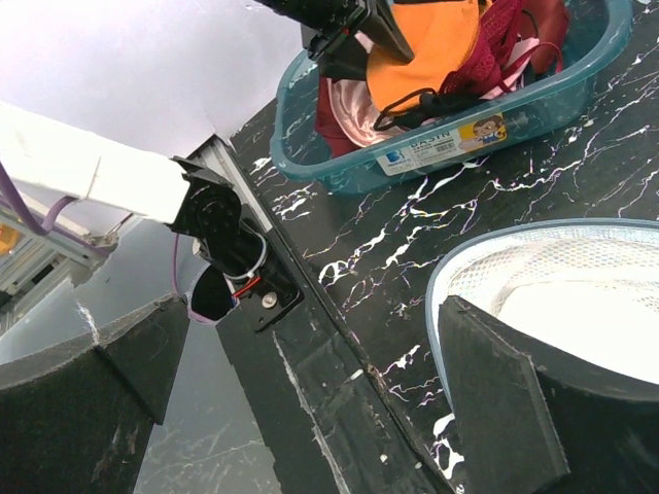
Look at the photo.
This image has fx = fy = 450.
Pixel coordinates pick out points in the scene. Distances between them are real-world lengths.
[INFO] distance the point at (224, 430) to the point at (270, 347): 9.4 centimeters.
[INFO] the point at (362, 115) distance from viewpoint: 54.0 centimeters.
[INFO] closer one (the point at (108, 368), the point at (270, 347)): The point at (108, 368).
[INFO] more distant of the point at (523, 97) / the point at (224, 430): The point at (224, 430).
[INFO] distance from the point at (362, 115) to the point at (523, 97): 21.1 centimeters.
